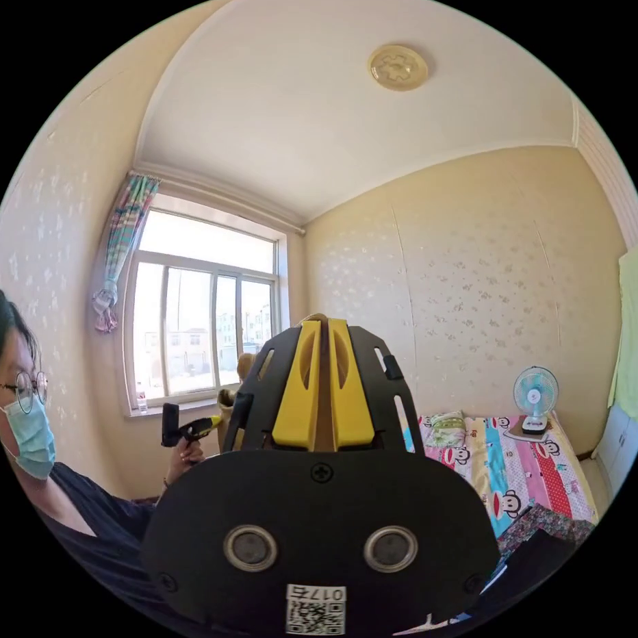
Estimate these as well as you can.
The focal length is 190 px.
camera-to-spot at (456, 415) distance	4.0 ft
straight-line distance the spot at (211, 349) to the spot at (161, 303)	2.2 ft
estimated 3D distance, the spot at (456, 415) to the spot at (235, 177)	10.4 ft
depth of the spot at (211, 349)	5.8 ft
camera depth of the spot at (161, 303)	4.7 ft
camera-nearest of the spot at (385, 399) and the spot at (438, 399)	the spot at (385, 399)
the spot at (187, 189) distance to camera	4.8 ft
est. distance the spot at (187, 189) to the spot at (438, 399)	10.6 ft
